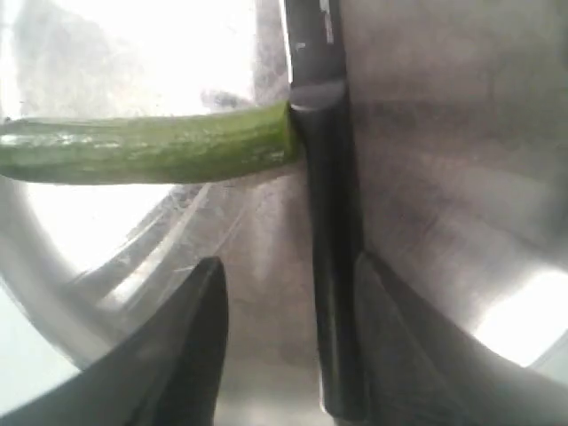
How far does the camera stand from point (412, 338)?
78mm

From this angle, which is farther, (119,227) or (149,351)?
(119,227)

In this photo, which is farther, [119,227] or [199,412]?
[119,227]

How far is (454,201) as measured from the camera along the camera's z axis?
0.144 metres

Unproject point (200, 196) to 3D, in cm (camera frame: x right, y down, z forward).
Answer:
(-3.0, 0.1, 16.0)

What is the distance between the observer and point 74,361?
18.7 centimetres

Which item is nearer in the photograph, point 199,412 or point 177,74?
point 199,412

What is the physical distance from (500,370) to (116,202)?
0.141 metres

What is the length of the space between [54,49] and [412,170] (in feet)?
0.456

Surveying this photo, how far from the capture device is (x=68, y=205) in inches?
6.75

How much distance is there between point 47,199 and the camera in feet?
0.567

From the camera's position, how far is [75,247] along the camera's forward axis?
173 millimetres

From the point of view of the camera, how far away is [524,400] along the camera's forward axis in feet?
0.190

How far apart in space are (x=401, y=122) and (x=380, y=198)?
0.086 ft

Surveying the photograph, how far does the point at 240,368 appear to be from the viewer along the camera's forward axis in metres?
0.167

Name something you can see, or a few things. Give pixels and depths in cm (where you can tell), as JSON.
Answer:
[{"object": "knife", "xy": [325, 222]}, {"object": "plate", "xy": [443, 177], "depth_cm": 14.4}]

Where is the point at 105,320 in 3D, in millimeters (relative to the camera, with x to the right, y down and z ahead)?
(-69, 49, 170)
